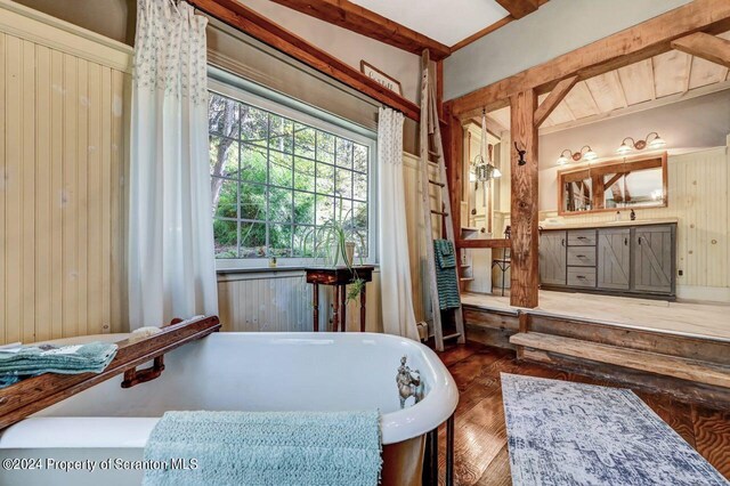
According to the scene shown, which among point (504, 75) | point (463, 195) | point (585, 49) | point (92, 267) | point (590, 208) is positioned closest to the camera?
point (92, 267)

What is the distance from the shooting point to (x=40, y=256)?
1.16 metres

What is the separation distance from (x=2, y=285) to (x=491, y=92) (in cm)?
354

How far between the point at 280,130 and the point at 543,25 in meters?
2.49

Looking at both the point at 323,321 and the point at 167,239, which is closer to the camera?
the point at 167,239

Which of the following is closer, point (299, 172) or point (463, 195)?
point (299, 172)

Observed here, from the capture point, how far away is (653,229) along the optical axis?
12.1ft

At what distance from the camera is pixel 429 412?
0.71 meters

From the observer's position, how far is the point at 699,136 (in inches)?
151

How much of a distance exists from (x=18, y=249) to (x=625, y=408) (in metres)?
2.97

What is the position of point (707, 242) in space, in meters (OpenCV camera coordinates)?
(4.09, -0.01, 3.66)

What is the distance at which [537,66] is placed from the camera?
271 cm

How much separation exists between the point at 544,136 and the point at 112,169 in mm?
5729

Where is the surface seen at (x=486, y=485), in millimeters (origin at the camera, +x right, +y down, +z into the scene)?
(479, 955, 1208)

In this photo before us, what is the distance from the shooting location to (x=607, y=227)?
389 cm

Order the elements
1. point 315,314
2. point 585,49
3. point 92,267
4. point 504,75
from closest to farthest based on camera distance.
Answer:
1. point 92,267
2. point 315,314
3. point 585,49
4. point 504,75

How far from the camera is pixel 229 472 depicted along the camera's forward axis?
0.60 metres

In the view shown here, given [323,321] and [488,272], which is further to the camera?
[488,272]

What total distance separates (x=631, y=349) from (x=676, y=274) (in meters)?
2.50

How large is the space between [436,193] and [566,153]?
3004mm

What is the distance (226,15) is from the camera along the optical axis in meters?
1.67

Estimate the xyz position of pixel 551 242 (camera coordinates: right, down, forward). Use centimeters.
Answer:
(266, -1, 438)

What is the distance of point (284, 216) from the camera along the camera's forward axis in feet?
7.01
